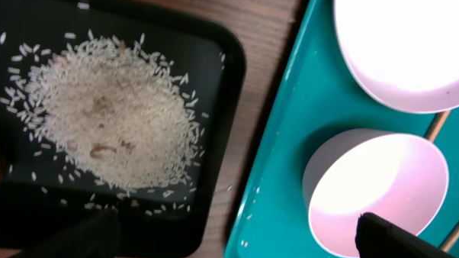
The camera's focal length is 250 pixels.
Estimate depth: the black tray near (36, 18). Answer in a sentence.
Answer: Its depth is about 16.3 cm.
How big is the gap between the gripper tips and the teal tray near (324, 106)? Tell me briefly.
Answer: Estimated at 15.3 cm.
Before grasping the black tray near (36, 18), does the gripper need to go left? Answer yes or no.
Answer: yes
